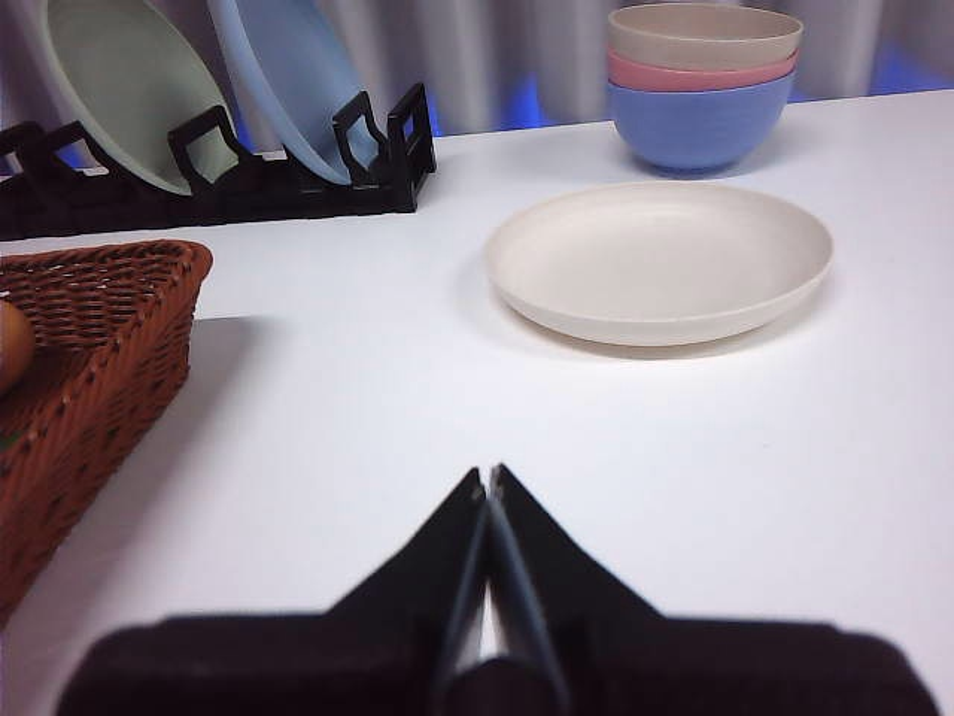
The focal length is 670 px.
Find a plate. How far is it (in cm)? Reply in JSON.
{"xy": [653, 261], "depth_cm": 44.0}
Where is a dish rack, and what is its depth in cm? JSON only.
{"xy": [51, 200], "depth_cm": 60.4}
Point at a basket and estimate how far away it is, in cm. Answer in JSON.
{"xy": [108, 309], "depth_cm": 38.7}
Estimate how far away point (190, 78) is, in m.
0.658
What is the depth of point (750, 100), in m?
0.507
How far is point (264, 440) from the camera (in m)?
0.330
